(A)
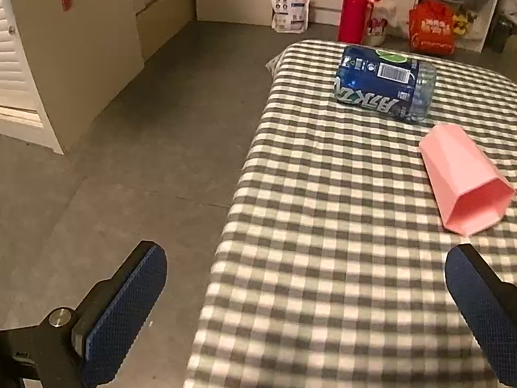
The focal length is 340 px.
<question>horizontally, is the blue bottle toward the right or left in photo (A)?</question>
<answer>Right</answer>
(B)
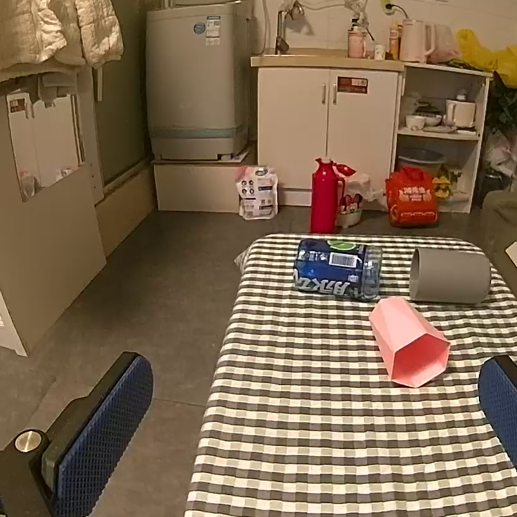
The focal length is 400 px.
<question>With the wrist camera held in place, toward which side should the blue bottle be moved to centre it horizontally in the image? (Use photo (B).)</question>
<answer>Left</answer>
